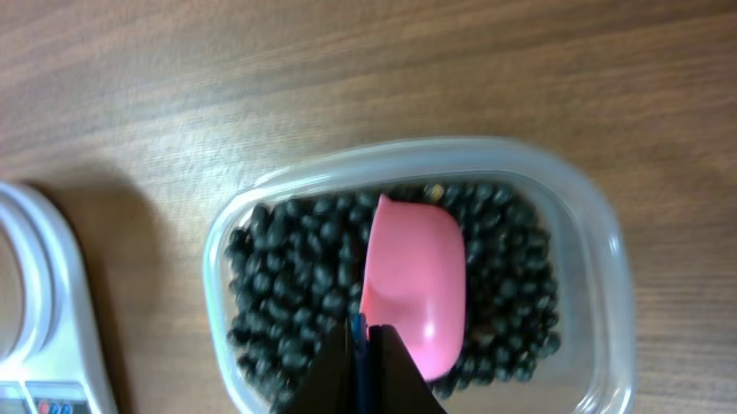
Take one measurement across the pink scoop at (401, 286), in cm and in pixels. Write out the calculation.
Physical size ≈ 3.8 cm
Opposite edges: (364, 282), (464, 295)
Apparent size = √((464 − 364)² + (295 − 282)²) = 101 px
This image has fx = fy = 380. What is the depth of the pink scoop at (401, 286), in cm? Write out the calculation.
Distance from the camera = focal length × physical size ÷ apparent size = 380 × 3.8 ÷ 101 = 14.3 cm
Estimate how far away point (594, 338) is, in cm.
18.5
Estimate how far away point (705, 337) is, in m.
0.171
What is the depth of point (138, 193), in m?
0.268
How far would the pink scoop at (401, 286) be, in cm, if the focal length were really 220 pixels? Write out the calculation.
Distance from the camera = focal length × physical size ÷ apparent size = 220 × 3.8 ÷ 101 = 8.3 cm
